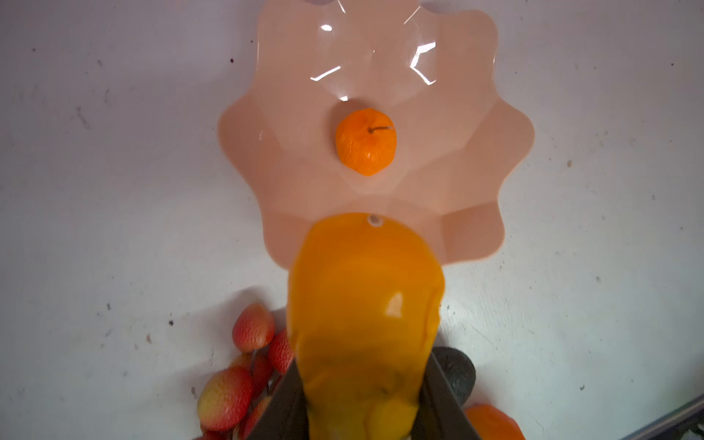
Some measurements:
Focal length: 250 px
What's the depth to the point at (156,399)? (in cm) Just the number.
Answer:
23.3
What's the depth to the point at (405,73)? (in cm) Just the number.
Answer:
24.7
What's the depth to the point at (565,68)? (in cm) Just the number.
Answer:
29.8
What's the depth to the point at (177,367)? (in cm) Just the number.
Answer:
23.6
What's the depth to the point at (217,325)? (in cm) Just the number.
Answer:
24.1
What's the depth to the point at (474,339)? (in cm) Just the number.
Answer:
27.8
